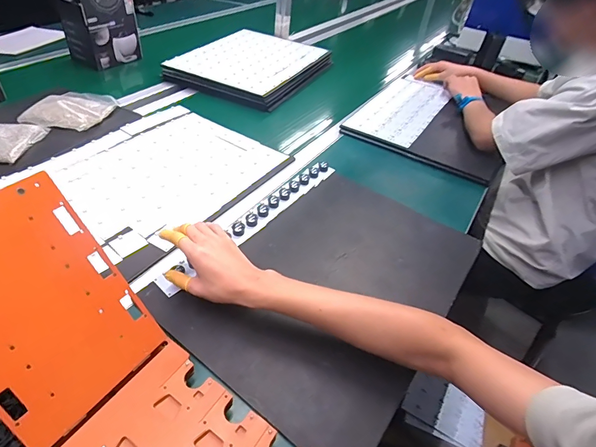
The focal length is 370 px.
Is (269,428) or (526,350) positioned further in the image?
(526,350)

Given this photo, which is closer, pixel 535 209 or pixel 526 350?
pixel 535 209

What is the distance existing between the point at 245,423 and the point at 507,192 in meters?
0.903

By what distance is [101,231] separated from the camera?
59.0cm

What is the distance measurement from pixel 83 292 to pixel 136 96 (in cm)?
86.4

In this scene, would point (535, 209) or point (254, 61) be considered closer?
point (535, 209)

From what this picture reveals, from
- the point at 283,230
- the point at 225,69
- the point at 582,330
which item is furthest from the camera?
the point at 582,330

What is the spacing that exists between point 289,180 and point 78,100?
1.878ft

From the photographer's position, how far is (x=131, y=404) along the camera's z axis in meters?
0.383

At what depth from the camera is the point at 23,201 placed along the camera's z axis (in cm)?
35.1

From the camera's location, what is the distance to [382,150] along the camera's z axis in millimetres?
908

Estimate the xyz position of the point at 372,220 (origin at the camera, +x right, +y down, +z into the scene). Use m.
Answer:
(0.135, -0.006, 0.695)

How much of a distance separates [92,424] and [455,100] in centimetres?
113.7

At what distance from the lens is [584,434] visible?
0.995ft

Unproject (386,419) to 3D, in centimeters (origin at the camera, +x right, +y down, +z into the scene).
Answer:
(10.1, 22.7, 43.9)

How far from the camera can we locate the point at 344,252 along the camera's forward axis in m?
0.630

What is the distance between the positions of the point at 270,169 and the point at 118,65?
0.736m

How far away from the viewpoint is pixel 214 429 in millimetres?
379

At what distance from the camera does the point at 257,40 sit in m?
1.291

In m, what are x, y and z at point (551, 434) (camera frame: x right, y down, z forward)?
(0.204, 0.171, 0.319)

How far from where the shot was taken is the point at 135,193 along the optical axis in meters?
0.673

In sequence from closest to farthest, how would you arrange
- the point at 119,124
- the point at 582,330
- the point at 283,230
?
the point at 283,230, the point at 119,124, the point at 582,330

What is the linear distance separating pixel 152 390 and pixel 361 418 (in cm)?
24.0
